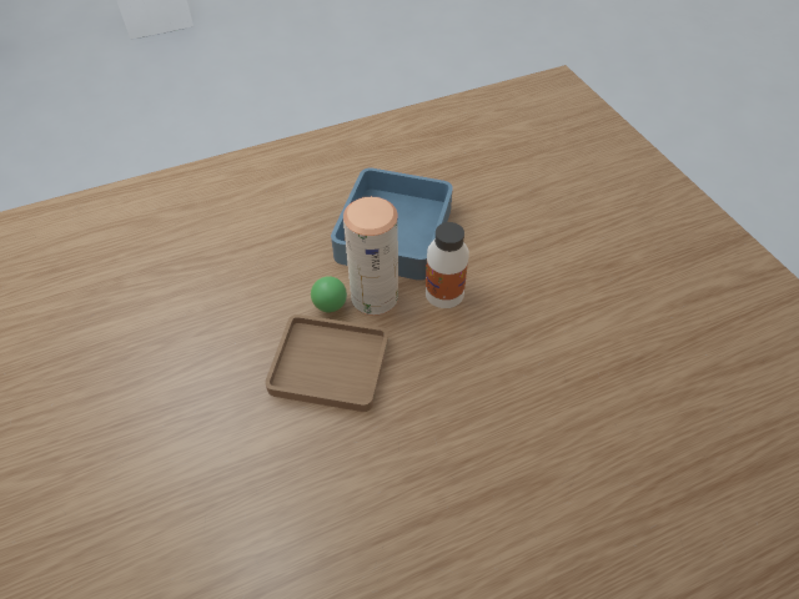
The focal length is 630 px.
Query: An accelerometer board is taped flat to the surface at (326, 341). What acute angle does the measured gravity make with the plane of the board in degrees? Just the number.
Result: 90
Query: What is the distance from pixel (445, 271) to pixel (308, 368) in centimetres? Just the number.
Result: 17.4
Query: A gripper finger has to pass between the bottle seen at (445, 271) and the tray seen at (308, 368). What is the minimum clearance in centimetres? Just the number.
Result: 6.8
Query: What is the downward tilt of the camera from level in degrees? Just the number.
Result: 51
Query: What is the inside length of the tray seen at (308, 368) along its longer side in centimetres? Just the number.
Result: 10.1
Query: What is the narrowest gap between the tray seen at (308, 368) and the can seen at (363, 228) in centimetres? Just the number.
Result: 2.1
